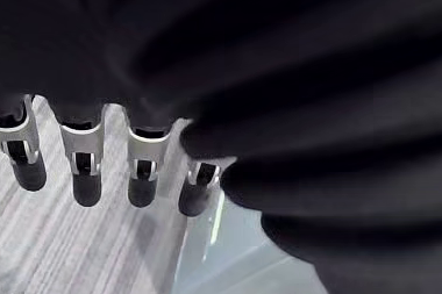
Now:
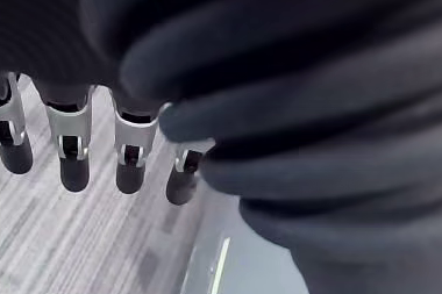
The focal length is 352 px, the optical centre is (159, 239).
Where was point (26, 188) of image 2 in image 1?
hidden
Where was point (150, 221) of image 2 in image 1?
hidden
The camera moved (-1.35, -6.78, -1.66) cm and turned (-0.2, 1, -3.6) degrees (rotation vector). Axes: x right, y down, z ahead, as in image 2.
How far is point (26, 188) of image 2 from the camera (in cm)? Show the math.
Same point in image 1: hidden, so can't triangulate
Depth by eye: about 61.2 cm
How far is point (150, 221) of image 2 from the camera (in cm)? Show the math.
Same point in image 1: hidden, so can't triangulate
Depth by eye: about 66.8 cm
